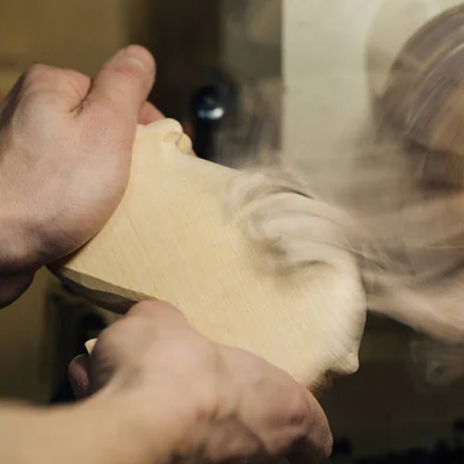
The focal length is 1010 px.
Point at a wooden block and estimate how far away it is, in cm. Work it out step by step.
Position in the image: (218, 266)
Edge pixels: (121, 203), (357, 352)
Size in the image = √((357 − 121)² + (352 − 203)²) = 279 px
True size ≈ 18.0 cm
Depth = focal length × true size / size in the image = 1010 × 18.0 / 279 = 65.2 cm
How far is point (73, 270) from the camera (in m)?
0.67
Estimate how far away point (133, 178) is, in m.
0.68
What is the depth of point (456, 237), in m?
0.68
